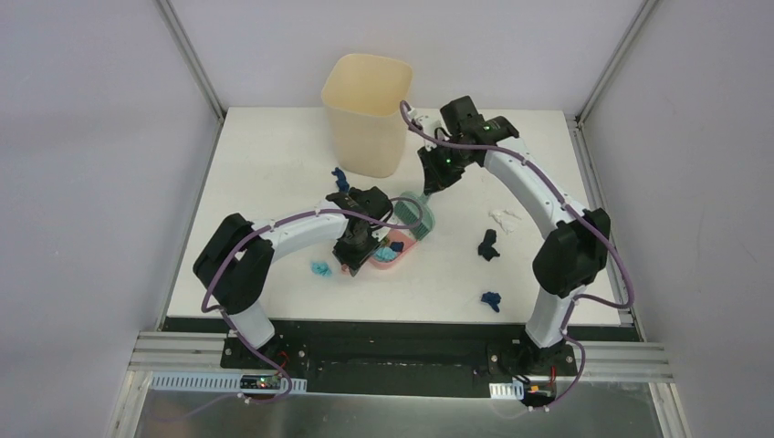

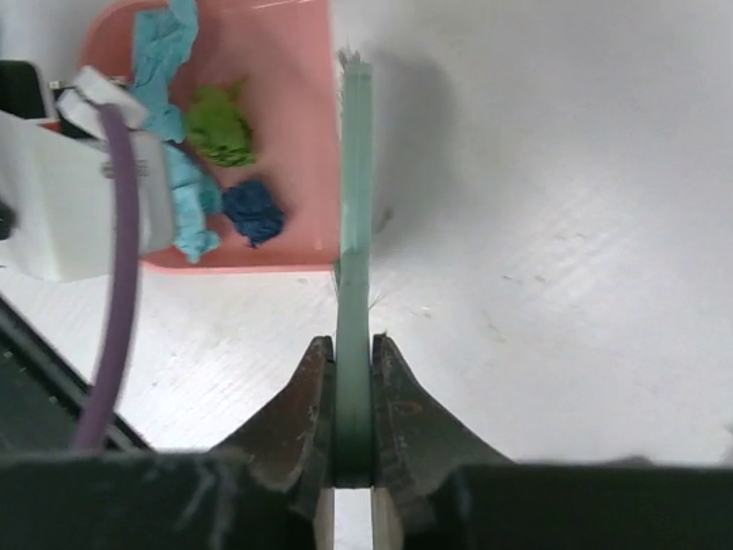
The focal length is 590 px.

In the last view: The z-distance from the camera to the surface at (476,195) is 296 mm.
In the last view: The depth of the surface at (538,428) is 327 mm.
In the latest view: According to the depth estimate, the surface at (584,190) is 283 mm from the camera.
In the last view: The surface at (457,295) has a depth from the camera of 314 mm.
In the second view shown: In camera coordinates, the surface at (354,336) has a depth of 119 mm.
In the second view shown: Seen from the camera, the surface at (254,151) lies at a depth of 313 mm.
